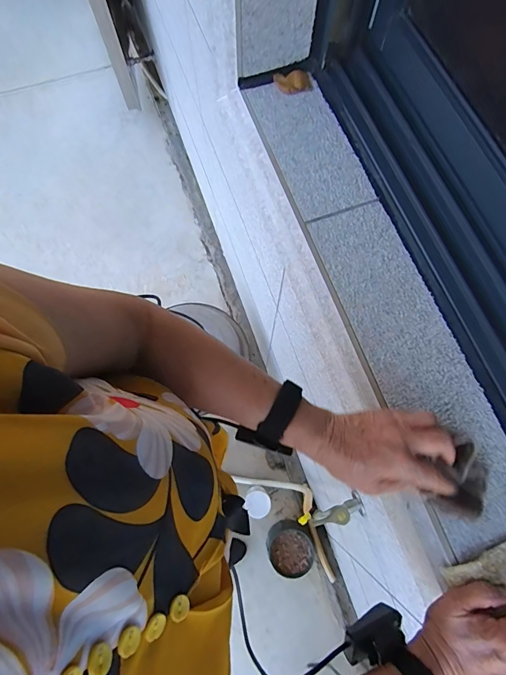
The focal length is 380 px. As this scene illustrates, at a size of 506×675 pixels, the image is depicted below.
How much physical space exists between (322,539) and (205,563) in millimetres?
1167

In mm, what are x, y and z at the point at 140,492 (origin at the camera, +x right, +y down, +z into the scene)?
(-62, 85, 208)

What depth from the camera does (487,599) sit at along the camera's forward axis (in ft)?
1.235

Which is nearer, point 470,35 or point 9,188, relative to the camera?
point 470,35

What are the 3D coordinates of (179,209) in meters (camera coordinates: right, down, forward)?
(-0.303, -0.528, 1.550)

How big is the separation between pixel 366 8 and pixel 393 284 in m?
0.398

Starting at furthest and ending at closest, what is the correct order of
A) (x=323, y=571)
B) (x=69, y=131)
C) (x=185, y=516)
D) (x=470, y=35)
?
(x=69, y=131) > (x=323, y=571) > (x=470, y=35) > (x=185, y=516)

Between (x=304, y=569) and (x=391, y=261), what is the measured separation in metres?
1.037

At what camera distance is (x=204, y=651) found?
8.90 inches

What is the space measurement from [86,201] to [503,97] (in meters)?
1.466

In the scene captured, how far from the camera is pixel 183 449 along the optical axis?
0.248m

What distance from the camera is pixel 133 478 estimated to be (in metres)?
0.207

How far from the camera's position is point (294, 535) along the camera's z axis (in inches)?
46.74

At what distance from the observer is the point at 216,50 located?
2.072 feet

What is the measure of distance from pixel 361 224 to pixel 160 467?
1.428ft

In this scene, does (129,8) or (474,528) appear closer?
(474,528)

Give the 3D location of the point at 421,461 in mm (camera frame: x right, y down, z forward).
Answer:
(172, 127, 387)

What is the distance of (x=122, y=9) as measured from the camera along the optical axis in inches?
76.31

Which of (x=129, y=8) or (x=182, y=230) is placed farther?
(x=129, y=8)

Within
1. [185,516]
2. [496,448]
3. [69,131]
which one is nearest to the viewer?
[185,516]

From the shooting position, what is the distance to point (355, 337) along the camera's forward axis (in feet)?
1.583

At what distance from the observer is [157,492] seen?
21.7cm

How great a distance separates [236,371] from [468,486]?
0.282 metres
